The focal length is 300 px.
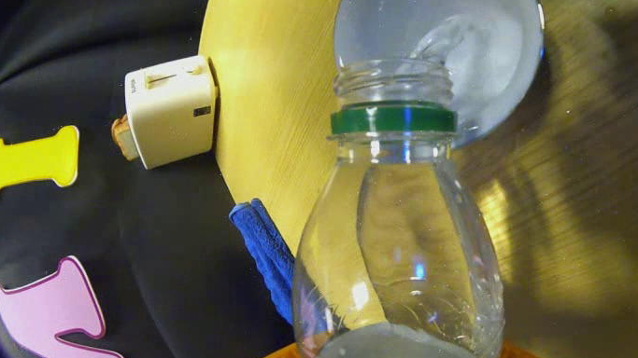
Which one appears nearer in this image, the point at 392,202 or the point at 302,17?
the point at 392,202

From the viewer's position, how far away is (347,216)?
0.077 m

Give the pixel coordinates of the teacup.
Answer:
(441, 34)

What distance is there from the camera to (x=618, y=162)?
7.1cm

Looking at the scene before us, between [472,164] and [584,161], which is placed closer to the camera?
[584,161]

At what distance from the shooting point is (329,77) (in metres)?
0.207

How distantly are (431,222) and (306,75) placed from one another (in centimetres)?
20.1

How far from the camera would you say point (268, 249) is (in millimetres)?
381

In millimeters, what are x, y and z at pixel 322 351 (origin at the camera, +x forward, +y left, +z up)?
(74, 2, -57)

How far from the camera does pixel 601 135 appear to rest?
76mm

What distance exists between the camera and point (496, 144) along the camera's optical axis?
121 millimetres

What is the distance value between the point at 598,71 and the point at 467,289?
0.343 feet

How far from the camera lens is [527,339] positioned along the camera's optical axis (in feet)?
0.420

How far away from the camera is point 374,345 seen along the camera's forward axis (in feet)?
0.219

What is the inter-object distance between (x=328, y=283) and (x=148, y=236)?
0.479 meters

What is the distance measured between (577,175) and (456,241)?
0.077 metres

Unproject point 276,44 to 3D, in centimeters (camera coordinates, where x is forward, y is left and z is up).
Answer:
(26.2, 4.8, 14.7)

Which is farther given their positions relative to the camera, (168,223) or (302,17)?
(168,223)
